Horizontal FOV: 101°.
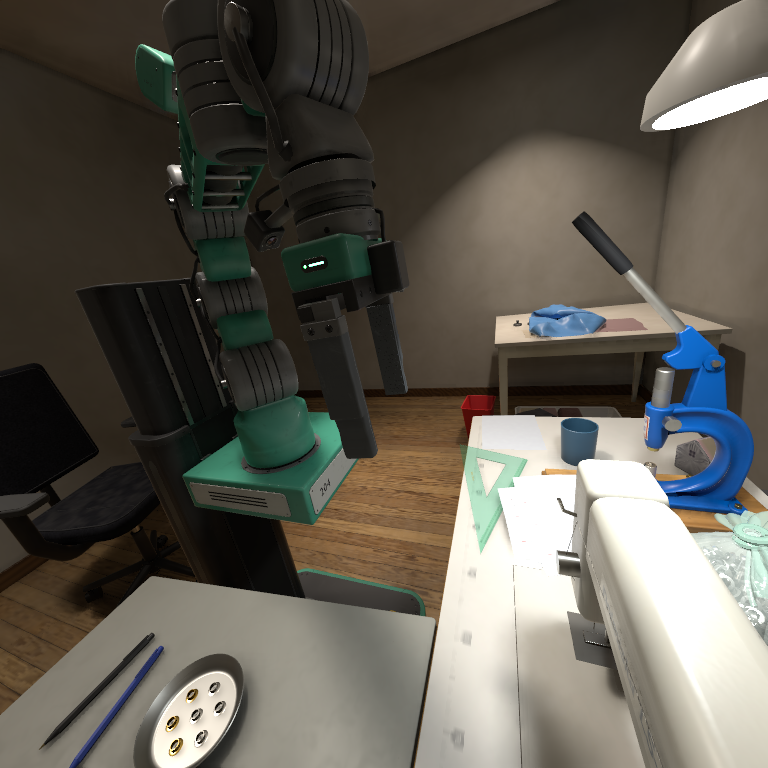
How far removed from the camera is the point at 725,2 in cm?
152.9

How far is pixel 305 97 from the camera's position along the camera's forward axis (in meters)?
0.196

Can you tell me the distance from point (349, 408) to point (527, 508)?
531 mm

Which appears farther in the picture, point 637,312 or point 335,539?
point 637,312

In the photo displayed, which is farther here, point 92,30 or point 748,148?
point 92,30

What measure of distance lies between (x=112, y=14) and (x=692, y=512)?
299.3 centimetres

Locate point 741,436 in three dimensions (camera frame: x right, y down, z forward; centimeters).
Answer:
(56.9, 8.3, 50.0)

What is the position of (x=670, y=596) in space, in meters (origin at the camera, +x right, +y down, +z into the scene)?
(0.181, 0.134, 0.198)

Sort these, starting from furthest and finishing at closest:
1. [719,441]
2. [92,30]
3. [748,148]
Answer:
[92,30]
[748,148]
[719,441]

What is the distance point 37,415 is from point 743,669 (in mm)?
2059

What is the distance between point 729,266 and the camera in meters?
1.546

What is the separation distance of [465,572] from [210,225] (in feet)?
2.231

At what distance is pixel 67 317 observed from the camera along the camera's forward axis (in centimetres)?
189.5

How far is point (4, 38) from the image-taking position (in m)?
1.615

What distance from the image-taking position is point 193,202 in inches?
16.27

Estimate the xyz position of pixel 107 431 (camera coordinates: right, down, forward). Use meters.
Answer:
(-1.823, 0.313, 2.073)

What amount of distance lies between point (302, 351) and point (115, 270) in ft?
5.575

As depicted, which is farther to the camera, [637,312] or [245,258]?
[637,312]

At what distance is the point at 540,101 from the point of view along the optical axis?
2.138m

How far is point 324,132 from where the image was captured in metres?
0.196

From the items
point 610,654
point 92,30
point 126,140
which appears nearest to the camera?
point 610,654

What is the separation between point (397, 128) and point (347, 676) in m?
3.146

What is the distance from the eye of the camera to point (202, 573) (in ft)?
2.386
